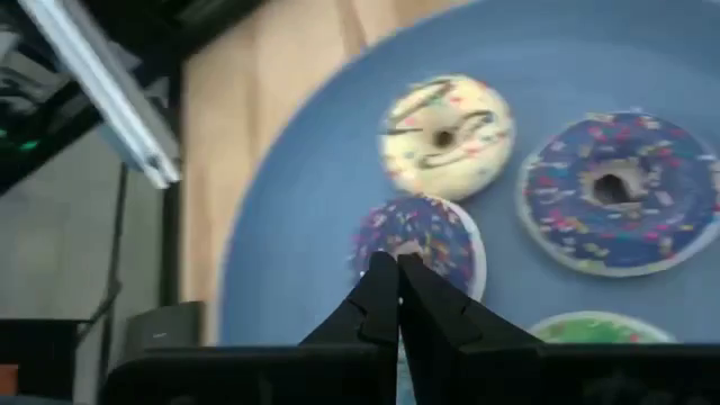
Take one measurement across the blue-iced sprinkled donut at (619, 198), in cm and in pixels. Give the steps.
Physical size: about 4.6 cm
Opposite edges: (619, 114), (619, 276)
Size in the image = 276 - 114 = 162 px
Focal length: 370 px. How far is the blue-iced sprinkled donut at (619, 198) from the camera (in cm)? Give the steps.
Distance = focal length * physical size / size in the image = 370 * 4.6 / 162 = 10.5 cm
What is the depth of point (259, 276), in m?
0.152
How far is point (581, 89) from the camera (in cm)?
12.2
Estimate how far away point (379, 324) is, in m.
0.064
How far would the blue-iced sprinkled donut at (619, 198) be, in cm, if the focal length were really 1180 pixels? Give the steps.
Distance = focal length * physical size / size in the image = 1180 * 4.6 / 162 = 33.5 cm
